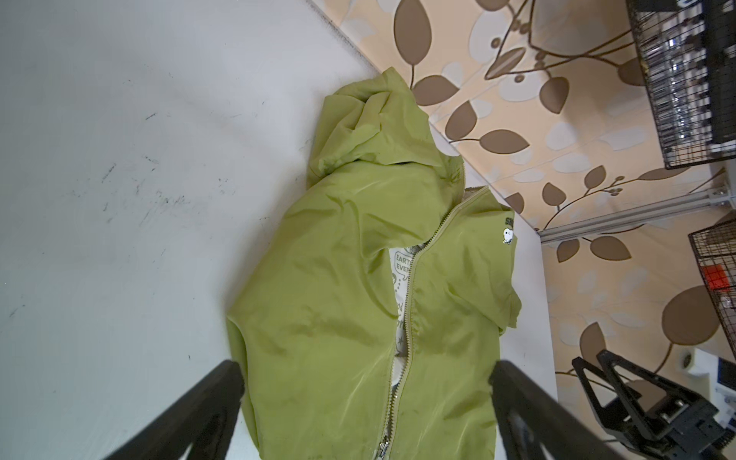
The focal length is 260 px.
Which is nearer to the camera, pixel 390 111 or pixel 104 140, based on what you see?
pixel 104 140

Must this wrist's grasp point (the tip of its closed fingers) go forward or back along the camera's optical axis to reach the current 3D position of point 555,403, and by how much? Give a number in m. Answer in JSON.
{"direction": "back", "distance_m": 0.022}

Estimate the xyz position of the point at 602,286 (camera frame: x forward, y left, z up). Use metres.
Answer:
(0.741, -0.678, -0.151)

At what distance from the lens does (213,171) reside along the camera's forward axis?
0.288 metres

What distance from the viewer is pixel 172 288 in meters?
0.240

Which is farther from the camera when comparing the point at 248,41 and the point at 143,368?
the point at 248,41

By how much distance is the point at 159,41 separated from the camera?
0.286 m

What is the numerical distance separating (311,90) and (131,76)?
21.9 centimetres

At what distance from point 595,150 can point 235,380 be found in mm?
816

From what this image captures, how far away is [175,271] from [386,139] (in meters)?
0.269

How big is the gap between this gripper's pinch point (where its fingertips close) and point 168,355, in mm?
227

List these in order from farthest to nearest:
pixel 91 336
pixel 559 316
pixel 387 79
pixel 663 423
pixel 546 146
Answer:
pixel 559 316 > pixel 546 146 > pixel 387 79 > pixel 663 423 > pixel 91 336

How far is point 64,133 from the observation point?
8.73 inches

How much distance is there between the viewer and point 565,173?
68.1 cm

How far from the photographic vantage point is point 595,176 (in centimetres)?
66.7

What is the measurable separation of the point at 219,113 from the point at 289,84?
121 millimetres

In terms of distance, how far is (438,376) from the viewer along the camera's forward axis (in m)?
0.396

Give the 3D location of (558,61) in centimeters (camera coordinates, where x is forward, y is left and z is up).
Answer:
(47.7, -35.5, 29.4)

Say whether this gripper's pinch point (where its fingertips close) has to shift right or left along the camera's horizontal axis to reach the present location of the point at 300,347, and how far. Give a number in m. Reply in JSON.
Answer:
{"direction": "left", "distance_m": 0.069}

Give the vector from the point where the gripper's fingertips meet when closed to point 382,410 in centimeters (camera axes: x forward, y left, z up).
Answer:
(23.9, -2.0, -16.8)

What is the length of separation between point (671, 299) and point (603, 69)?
55.7 cm

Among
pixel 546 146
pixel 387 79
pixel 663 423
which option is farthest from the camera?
pixel 546 146

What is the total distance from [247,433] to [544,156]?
2.576 feet

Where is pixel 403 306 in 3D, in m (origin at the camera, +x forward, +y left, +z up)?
(0.414, -0.058, -0.115)

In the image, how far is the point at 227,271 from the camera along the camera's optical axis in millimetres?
272

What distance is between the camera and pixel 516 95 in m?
0.543

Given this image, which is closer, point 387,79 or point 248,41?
point 248,41
